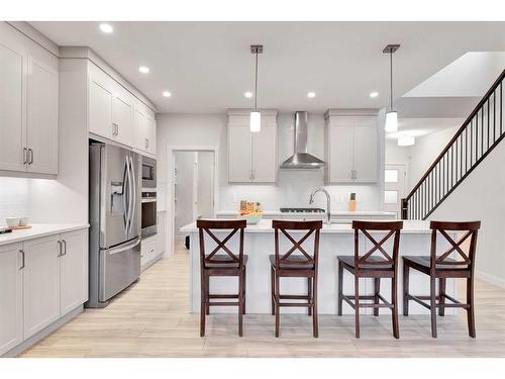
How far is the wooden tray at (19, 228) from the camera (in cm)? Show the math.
Edge pixels: (9, 228), (32, 226)
True size ≈ 19.6 cm
Size in the image = √((32 - 9)² + (228 - 226)²) = 23 px
Focal length ≈ 320 px
Distance = focal length × true size / size in the image = 320 × 19.6 / 23 = 272.7 cm
